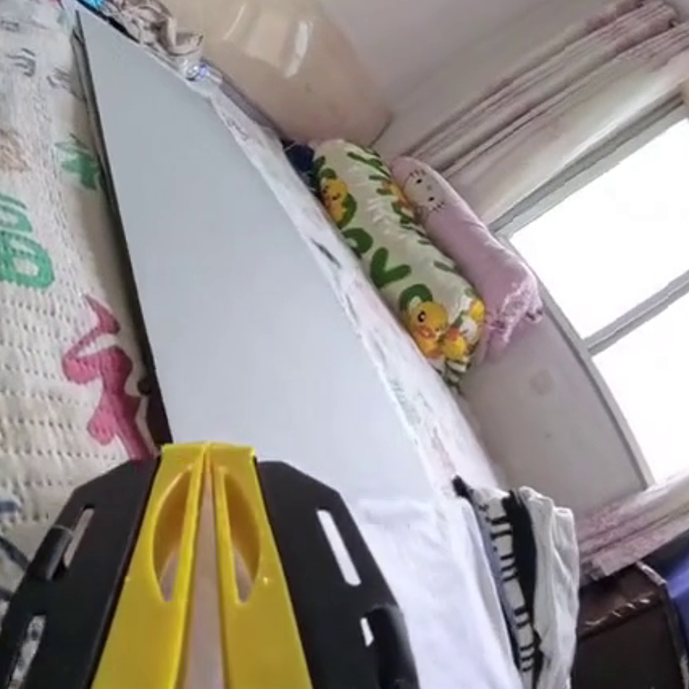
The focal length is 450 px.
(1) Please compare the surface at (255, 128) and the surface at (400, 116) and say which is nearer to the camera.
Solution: Between the surface at (255, 128) and the surface at (400, 116), the one more in the foreground is the surface at (255, 128).
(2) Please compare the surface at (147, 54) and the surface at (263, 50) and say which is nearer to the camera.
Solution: Between the surface at (147, 54) and the surface at (263, 50), the one more in the foreground is the surface at (147, 54).
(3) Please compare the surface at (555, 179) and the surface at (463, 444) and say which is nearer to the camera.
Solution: Between the surface at (555, 179) and the surface at (463, 444), the one more in the foreground is the surface at (463, 444).
